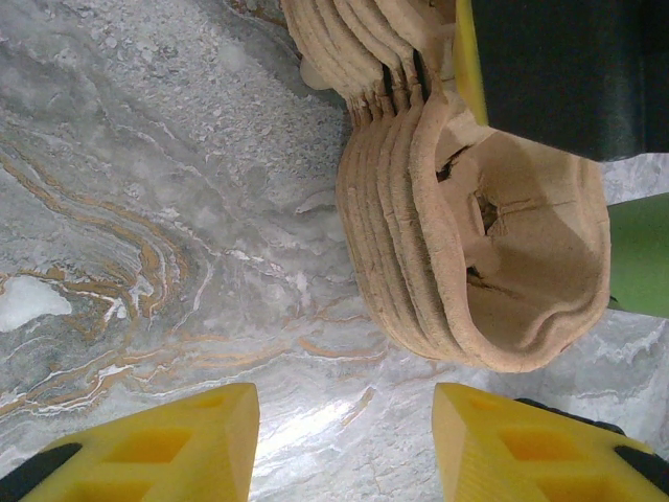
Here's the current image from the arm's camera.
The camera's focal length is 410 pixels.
**What forward advance puts the fingertips level with the carriers at (490, 260) in cm?**
10.8 cm

**Am I to the right of the carriers at (490, 260), meaning I should slide left? Write 1 for yes and 0 for no.**
0

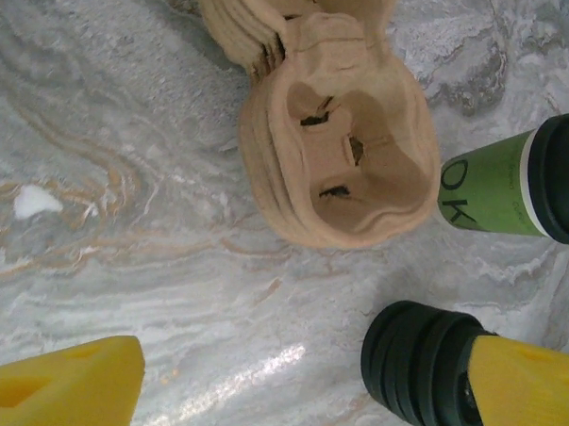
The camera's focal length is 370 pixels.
**What forward advance puts the fingertips level with the lids at (419, 368) in cm?**
11.3 cm

**Am I to the right of the lids at (419, 368), meaning I should slide left? Write 1 for yes and 0 for no.**
0

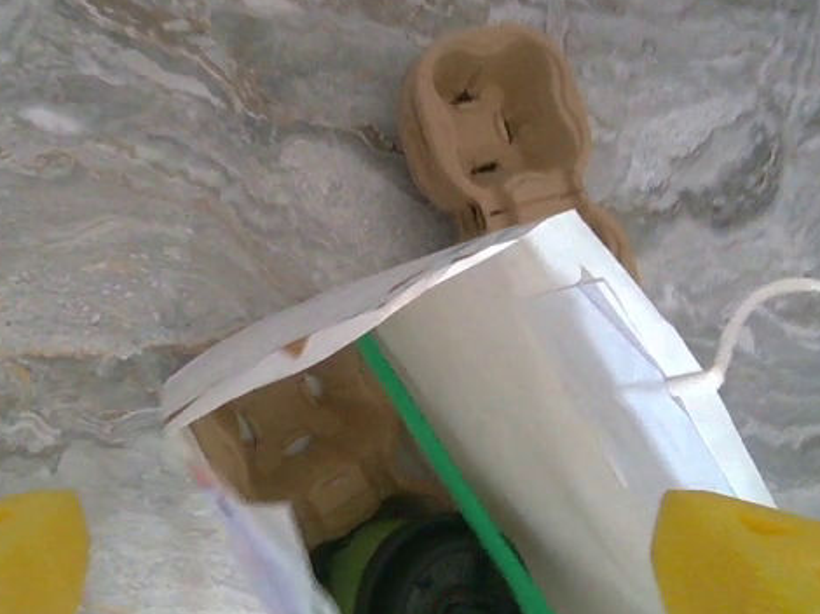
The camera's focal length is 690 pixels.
**What forward advance puts the fingertips level with the green stick at (464, 498) in cm?**
16.9 cm

**Am I to the right of the green stick at (464, 498), meaning I should slide left? Write 1 for yes and 0 for no.**
0

